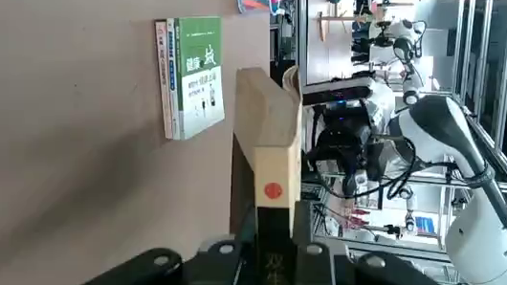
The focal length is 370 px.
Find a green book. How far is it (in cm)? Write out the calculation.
Location: (198, 32)
Edge pixels: (196, 17), (201, 131)
Span in pixels = √((201 − 196)² + (131 − 17)²) = 114 px
Actual span ≈ 23.6 cm
Depth = focal length × actual span / span in pixels = 370 × 23.6 / 114 = 76.6 cm
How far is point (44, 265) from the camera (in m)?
0.48
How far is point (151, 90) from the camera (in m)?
0.68
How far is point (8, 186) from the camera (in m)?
0.43
